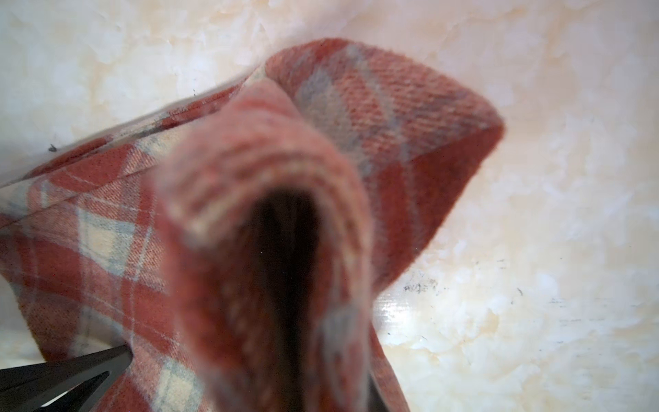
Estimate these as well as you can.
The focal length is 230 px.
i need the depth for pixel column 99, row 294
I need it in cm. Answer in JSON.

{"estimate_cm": 20.6}

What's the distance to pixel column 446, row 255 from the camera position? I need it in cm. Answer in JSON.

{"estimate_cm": 18.6}

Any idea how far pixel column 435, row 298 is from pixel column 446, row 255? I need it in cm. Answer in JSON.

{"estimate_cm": 3.5}

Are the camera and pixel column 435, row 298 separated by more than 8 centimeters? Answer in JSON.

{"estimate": true}

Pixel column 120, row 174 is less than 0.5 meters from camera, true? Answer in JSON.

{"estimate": true}

